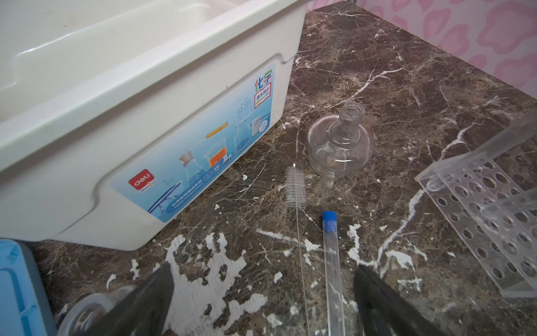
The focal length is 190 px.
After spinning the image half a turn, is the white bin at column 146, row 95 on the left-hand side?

No

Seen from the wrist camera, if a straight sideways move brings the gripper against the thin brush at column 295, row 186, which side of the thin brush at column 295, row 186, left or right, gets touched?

Left

